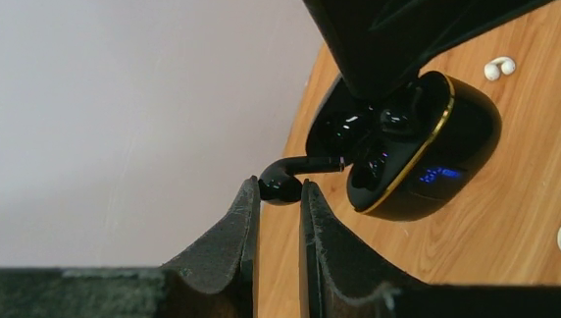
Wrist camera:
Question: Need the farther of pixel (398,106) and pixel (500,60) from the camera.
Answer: pixel (500,60)

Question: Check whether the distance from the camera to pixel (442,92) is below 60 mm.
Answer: no

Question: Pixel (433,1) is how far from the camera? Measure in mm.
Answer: 96 mm

